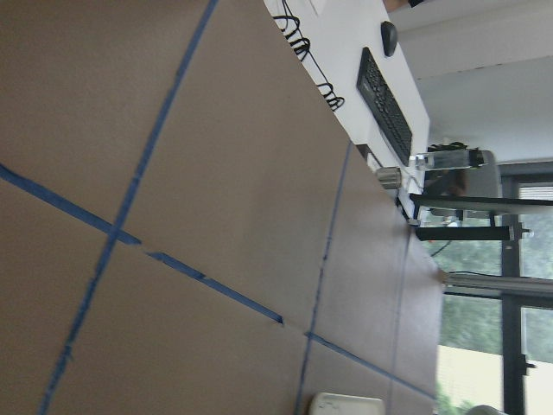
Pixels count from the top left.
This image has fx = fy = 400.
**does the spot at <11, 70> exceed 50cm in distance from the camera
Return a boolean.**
false

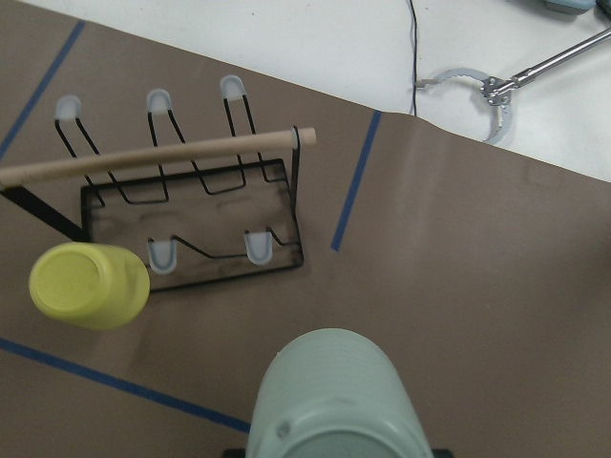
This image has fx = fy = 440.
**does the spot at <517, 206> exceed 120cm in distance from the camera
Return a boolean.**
false

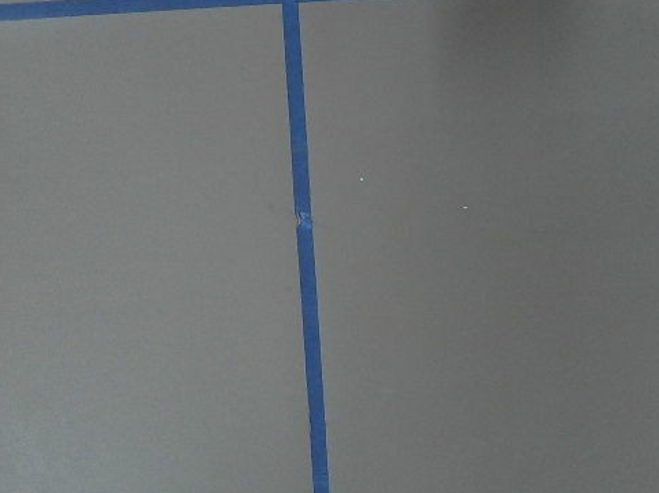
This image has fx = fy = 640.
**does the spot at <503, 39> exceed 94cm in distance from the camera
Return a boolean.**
false

